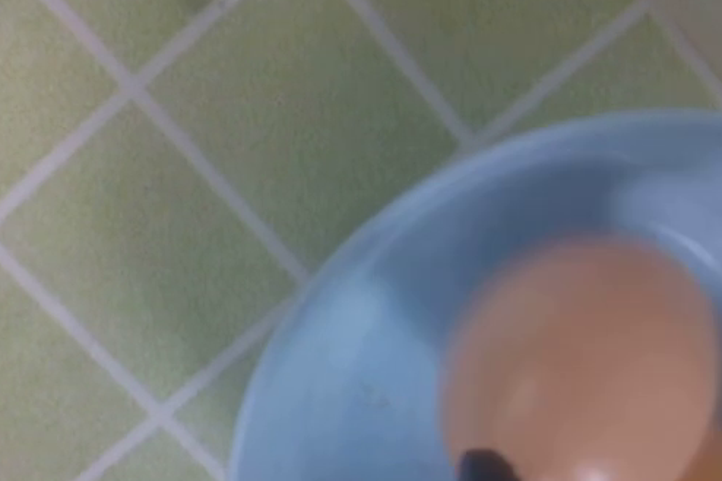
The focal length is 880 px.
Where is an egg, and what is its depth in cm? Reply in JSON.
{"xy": [583, 373], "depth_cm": 14.3}
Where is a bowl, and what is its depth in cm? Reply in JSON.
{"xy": [342, 480], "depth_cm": 17.5}
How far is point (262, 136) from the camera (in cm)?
17.3
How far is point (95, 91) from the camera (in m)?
0.170
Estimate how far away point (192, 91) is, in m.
0.171
